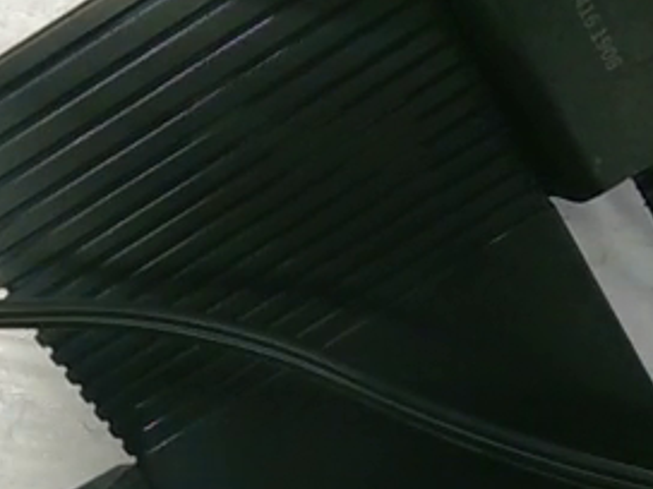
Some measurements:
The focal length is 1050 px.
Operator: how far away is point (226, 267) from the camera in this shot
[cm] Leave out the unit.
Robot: 13.3
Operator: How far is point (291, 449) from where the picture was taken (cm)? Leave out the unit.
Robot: 13.8
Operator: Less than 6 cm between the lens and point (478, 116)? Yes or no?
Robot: No
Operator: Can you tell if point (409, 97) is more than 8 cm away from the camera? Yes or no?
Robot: Yes
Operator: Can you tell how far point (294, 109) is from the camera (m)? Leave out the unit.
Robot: 0.130
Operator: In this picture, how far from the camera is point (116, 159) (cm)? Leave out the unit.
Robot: 12.9
